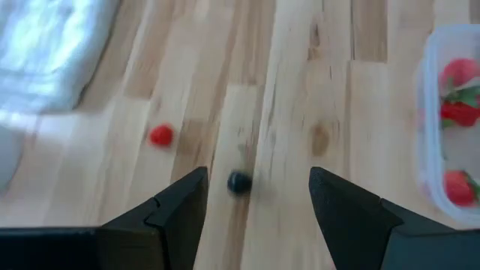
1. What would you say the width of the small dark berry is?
25 mm.
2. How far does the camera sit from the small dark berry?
236 mm.
